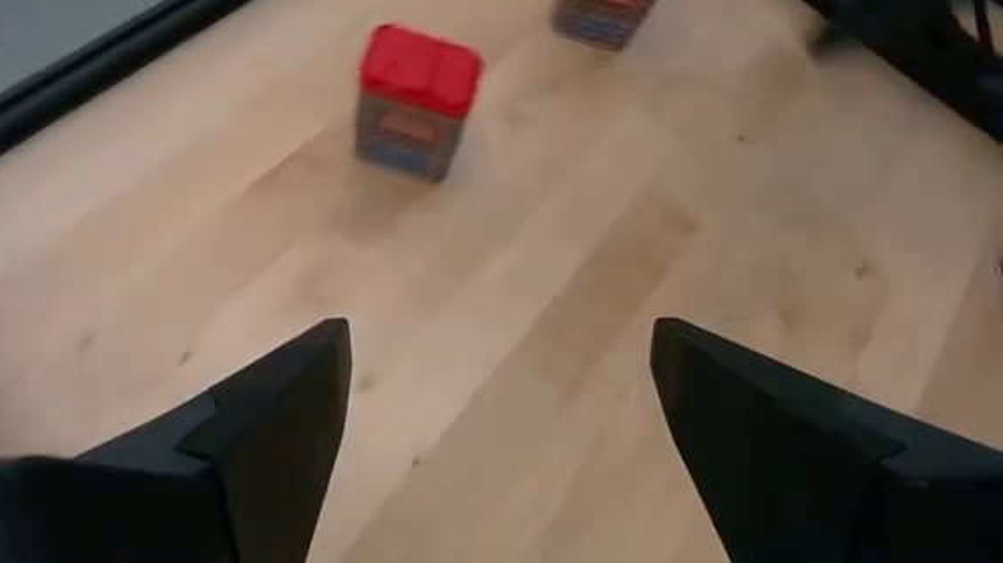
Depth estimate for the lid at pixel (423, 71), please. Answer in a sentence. The lid at pixel (423, 71) has a depth from the camera of 0.311 meters.
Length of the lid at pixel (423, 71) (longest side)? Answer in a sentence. Judging from the image, the lid at pixel (423, 71) is about 0.062 meters long.
